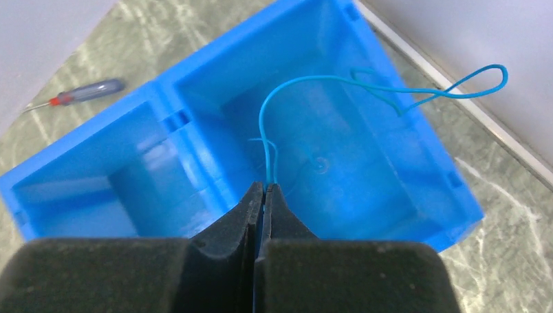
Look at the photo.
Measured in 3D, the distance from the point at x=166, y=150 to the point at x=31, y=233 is 13.8 centimeters.
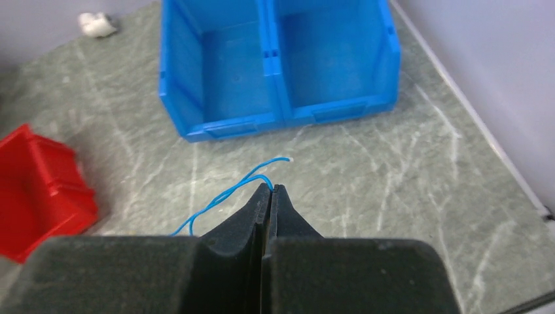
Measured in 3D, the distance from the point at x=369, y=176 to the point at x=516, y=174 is 19.1 centimeters.
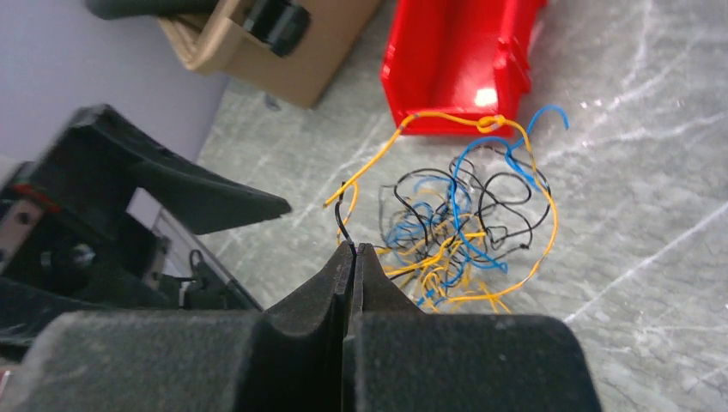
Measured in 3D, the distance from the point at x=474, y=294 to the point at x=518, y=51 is 21.3 centimeters.
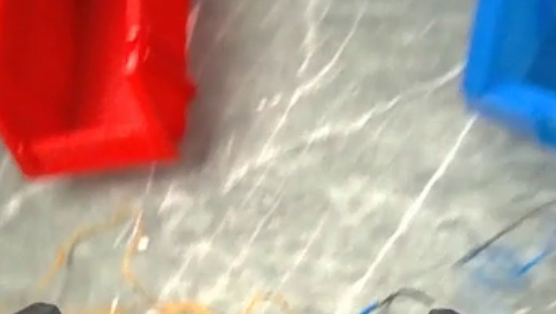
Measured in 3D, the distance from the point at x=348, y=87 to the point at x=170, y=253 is 15.8 centimeters.
